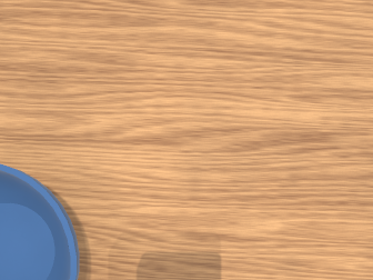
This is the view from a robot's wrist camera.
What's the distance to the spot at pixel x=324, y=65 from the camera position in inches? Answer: 9.3 inches
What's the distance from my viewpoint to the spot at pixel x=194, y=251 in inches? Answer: 9.4 inches
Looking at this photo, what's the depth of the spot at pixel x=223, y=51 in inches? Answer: 9.6 inches
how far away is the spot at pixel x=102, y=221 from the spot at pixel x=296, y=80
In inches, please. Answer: 5.6 inches
